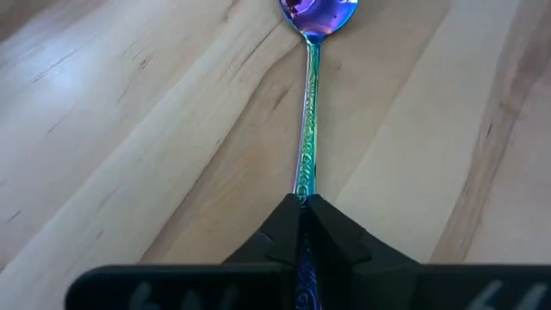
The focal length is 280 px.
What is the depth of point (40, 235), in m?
0.088
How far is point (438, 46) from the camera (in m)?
0.112
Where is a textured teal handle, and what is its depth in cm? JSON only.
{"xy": [305, 177], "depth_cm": 9.7}
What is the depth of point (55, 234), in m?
0.089
